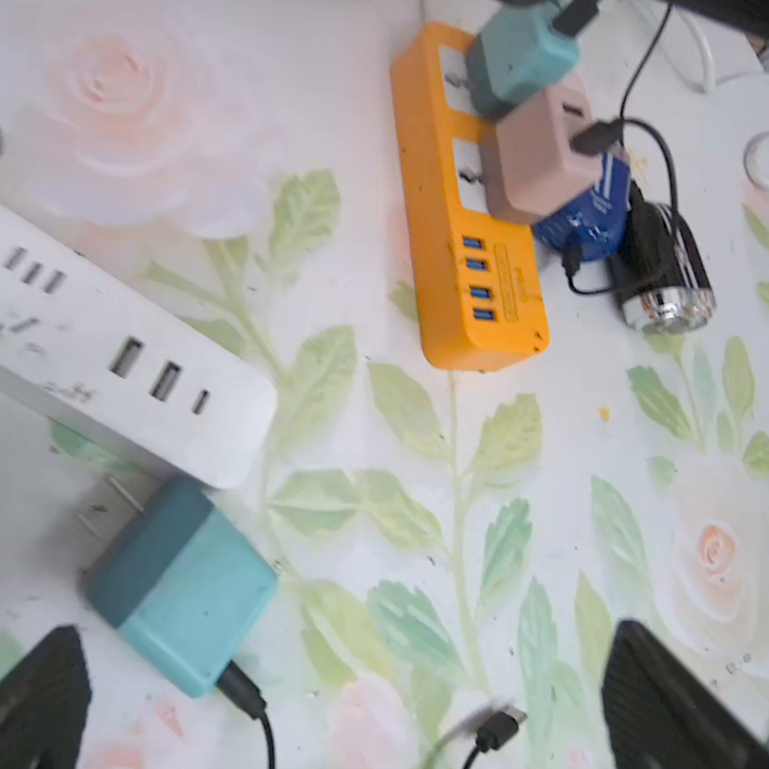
Given the pink adapter located at (542, 173) and the white power strip located at (19, 308), return the one closer to the camera. Tell me briefly. Answer: The closer one is the white power strip.
Please work out how wide the teal USB adapter located at (187, 589) is. Tell me briefly. Answer: Best guess: 4.8 centimeters.
Determine whether the black shaver or the orange power strip located at (467, 252) is closer to the camera. Tell me briefly. Answer: The orange power strip, I think.
What distance is the teal USB adapter located at (187, 589) from the camera at? Tell me briefly. Answer: 18.7 centimeters or so.
